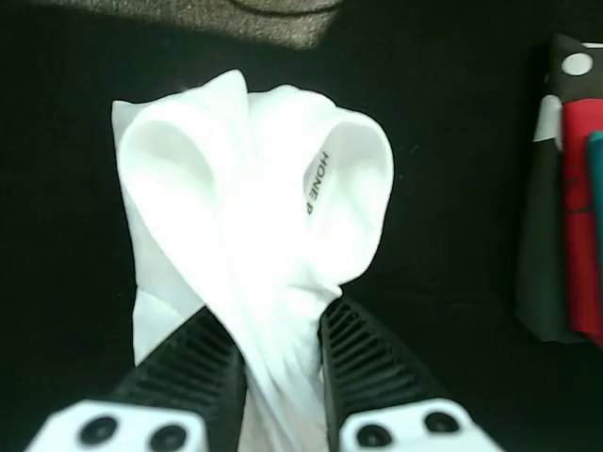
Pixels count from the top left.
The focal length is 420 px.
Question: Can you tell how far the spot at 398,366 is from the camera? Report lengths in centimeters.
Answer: 9.3 cm

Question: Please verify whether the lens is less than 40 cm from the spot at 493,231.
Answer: Yes

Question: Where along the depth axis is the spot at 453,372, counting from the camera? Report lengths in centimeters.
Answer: 25.2 cm

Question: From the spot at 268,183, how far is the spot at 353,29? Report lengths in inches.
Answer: 5.4 in

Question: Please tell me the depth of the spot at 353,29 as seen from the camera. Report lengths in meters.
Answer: 0.219 m

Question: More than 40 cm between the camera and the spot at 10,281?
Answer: No

